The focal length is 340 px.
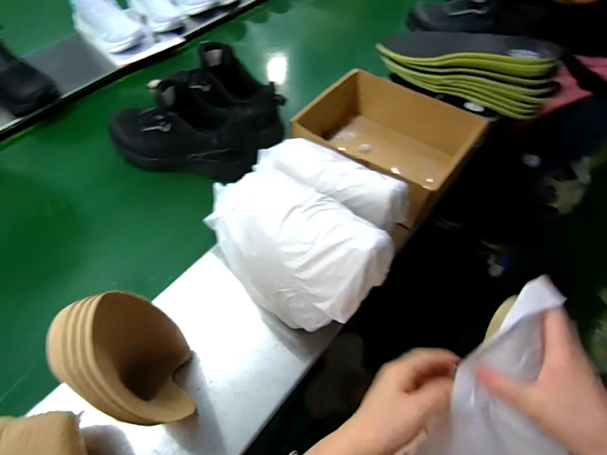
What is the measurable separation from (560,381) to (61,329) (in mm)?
430

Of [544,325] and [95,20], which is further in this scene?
[95,20]

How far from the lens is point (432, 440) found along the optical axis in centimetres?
36.4

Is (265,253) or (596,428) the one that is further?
(265,253)

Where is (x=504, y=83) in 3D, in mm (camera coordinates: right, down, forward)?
(333, -242, 612)

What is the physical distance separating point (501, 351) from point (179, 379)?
0.369 metres

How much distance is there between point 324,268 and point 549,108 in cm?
82.8

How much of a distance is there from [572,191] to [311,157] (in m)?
1.364

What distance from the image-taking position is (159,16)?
0.897 m

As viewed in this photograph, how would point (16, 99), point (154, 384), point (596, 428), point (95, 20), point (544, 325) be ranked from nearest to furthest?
1. point (596, 428)
2. point (544, 325)
3. point (154, 384)
4. point (16, 99)
5. point (95, 20)

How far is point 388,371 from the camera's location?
0.357m

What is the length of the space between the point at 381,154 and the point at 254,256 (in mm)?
394

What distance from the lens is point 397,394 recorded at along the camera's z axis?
13.31 inches

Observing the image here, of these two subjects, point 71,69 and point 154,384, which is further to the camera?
point 71,69

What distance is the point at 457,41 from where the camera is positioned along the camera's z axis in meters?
0.709

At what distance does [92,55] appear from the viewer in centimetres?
99.3

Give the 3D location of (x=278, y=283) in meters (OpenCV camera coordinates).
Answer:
(-0.032, 0.067, 0.406)

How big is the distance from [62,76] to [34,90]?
0.348 m

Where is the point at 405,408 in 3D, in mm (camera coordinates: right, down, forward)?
(93, 168, 328)

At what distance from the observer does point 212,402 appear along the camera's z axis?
0.427 m

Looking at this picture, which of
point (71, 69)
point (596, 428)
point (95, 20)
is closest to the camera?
point (596, 428)

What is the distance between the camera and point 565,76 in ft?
2.726

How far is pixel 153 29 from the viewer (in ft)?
2.810
